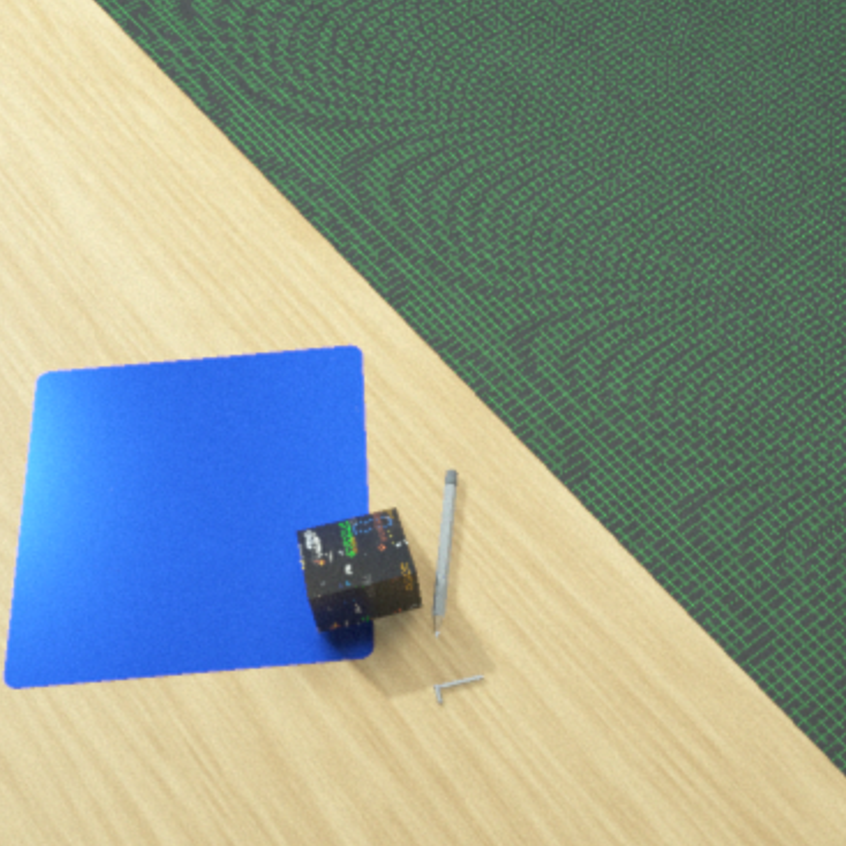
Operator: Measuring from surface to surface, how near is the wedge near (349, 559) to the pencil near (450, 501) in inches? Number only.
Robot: 0.3
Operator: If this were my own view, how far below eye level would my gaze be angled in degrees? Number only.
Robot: 55
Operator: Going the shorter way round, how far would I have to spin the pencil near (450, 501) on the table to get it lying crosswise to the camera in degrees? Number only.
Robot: 85
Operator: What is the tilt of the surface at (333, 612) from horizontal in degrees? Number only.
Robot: 90
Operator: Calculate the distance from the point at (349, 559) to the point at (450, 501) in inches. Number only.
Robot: 3.5
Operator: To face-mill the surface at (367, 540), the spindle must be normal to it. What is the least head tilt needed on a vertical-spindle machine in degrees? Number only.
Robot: 31
